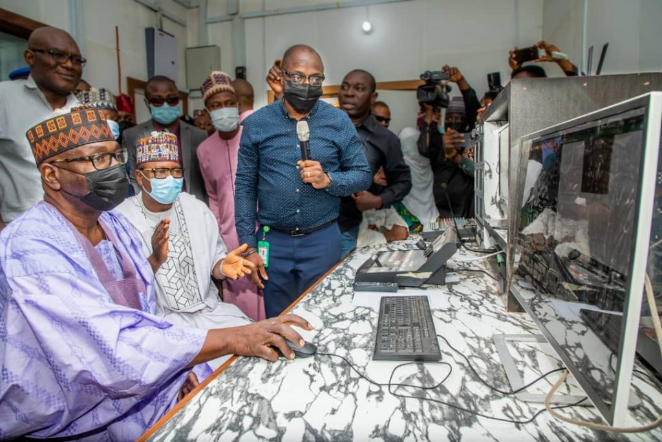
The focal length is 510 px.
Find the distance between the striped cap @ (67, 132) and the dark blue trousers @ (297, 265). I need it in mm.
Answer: 883 millimeters
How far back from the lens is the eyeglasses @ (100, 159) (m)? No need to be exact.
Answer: 1.14 meters
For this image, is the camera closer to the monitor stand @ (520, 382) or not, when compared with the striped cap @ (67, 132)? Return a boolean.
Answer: true
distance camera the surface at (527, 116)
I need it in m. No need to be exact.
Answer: 1.28 meters
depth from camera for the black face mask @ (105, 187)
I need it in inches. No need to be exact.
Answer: 44 inches
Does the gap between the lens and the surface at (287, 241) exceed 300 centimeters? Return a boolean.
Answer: false
